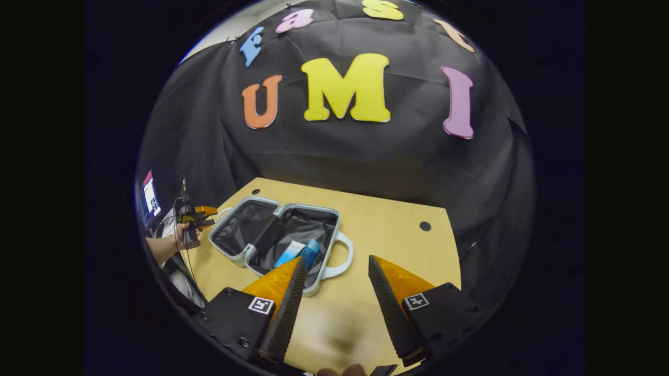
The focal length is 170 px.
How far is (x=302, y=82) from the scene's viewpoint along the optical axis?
55.5 centimetres

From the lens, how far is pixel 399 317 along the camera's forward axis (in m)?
0.070

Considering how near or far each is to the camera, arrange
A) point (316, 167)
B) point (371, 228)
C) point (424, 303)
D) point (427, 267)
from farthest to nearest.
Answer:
point (316, 167) → point (371, 228) → point (427, 267) → point (424, 303)

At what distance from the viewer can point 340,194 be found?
80.2 centimetres

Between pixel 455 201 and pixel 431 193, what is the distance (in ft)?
0.450

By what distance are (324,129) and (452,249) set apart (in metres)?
0.732

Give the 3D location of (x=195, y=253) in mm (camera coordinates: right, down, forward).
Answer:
(-515, 215, 476)

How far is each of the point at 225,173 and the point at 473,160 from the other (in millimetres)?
1243

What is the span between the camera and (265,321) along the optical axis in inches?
2.42

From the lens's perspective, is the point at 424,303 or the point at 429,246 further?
the point at 429,246

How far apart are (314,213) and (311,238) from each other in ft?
0.356

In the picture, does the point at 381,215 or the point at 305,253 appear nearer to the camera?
the point at 305,253

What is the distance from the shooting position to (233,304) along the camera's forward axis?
0.226ft

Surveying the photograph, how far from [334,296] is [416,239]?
35.1cm

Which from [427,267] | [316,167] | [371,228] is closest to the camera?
[427,267]

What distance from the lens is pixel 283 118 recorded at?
27.31 inches

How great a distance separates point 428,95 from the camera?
412 mm

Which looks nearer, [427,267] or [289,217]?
[427,267]

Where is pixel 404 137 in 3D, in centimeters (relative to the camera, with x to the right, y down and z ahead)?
(27.9, -28.5, 56.3)

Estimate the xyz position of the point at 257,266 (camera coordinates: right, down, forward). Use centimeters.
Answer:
(-21.2, 20.5, 43.8)

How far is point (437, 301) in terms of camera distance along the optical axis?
67 mm

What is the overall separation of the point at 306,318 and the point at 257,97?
0.998 m

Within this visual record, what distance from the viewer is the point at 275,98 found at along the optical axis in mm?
634
